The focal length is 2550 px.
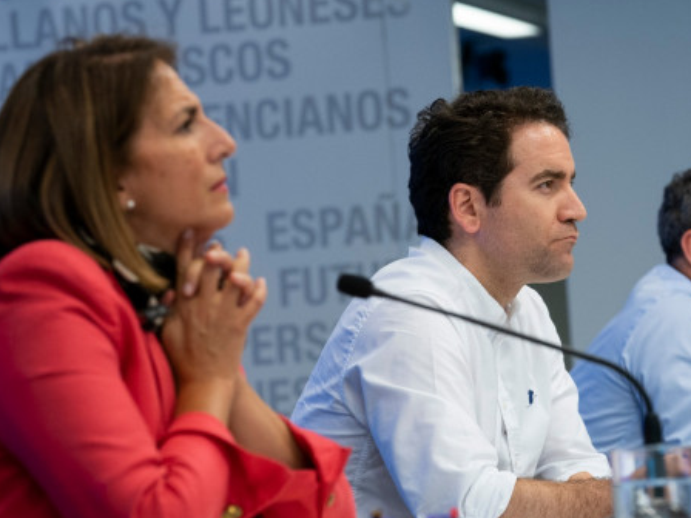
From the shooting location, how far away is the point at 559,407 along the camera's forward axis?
4822 mm

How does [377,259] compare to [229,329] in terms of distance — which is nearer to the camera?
[229,329]

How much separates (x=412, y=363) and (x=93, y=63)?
123 cm

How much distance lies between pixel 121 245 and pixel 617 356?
321 centimetres

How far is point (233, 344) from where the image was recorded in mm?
2991

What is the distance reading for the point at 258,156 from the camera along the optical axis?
819cm

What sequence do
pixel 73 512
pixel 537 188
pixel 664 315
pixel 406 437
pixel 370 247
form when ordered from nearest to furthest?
pixel 73 512 < pixel 406 437 < pixel 537 188 < pixel 664 315 < pixel 370 247

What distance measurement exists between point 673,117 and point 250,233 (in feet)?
4.96

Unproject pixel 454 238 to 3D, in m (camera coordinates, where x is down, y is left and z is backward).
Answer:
(-0.04, -0.20, -4.81)

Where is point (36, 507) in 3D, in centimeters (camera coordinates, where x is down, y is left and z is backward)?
(26, 33, -271)

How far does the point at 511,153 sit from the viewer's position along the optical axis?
4.77m

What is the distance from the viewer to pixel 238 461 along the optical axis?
2.88 m

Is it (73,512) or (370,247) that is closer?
(73,512)

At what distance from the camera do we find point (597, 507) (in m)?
3.92

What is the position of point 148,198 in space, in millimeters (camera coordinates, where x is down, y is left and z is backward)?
(-73, 234, -3045)

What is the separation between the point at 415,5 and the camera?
27.1 feet

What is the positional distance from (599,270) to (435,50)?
3.18 ft

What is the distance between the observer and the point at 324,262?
816 centimetres

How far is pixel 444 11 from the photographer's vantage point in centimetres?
826

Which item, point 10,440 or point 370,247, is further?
point 370,247

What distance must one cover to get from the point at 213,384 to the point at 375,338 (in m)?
1.31

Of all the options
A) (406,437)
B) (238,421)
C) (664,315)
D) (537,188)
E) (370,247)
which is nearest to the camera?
(238,421)

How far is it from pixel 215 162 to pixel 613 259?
5.51 metres
